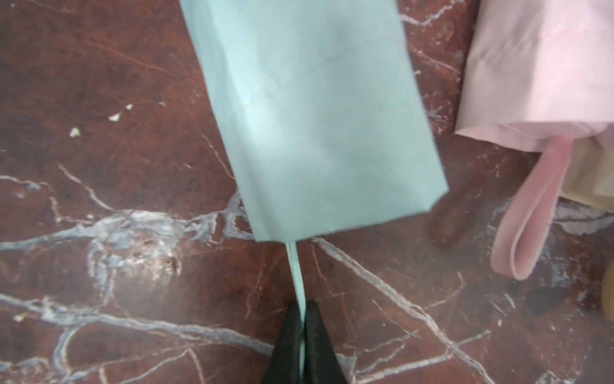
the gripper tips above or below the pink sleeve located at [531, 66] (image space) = below
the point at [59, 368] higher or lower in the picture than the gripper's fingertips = lower
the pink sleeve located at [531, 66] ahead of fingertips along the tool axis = 2.5 centimetres
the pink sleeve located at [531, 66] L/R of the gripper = right
